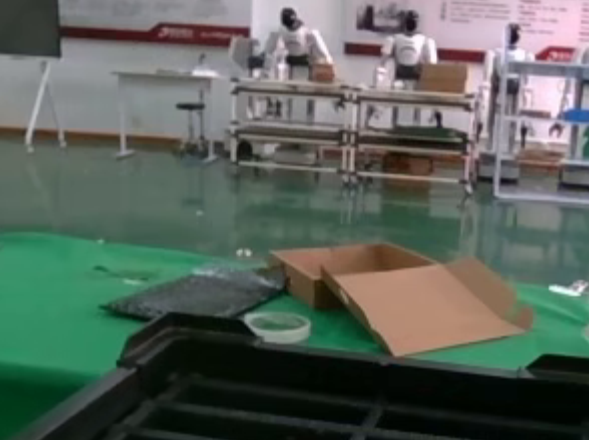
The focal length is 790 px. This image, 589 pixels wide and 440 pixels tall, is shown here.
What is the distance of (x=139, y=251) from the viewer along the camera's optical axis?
1.53 metres

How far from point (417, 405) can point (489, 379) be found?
5.2 centimetres

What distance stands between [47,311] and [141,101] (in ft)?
23.05

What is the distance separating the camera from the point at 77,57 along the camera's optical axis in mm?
8021

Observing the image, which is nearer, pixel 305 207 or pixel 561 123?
pixel 305 207

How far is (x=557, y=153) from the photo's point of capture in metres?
6.99

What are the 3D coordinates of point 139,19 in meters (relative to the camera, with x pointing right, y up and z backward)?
(-1.438, 1.889, -7.985)

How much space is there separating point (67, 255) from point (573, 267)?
4000 mm

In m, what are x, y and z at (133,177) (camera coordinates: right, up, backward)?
(-1.271, 0.330, -6.634)

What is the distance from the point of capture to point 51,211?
539.2cm

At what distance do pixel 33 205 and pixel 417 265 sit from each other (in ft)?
15.19

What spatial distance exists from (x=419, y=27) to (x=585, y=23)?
1.56m

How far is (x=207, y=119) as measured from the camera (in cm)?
787.6

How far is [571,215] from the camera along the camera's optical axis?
246.76 inches

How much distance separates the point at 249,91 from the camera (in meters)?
7.30

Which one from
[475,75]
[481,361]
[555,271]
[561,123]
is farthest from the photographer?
[475,75]

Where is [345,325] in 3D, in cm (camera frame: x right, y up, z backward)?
(7.5, -15.4, -114.4)

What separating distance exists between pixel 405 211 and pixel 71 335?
202.80 inches

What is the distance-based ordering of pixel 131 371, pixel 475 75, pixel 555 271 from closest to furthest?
1. pixel 131 371
2. pixel 555 271
3. pixel 475 75

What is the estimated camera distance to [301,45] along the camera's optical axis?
7441mm

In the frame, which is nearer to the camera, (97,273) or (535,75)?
(97,273)

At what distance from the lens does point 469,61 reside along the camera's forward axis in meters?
7.57

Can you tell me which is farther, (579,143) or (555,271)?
(579,143)
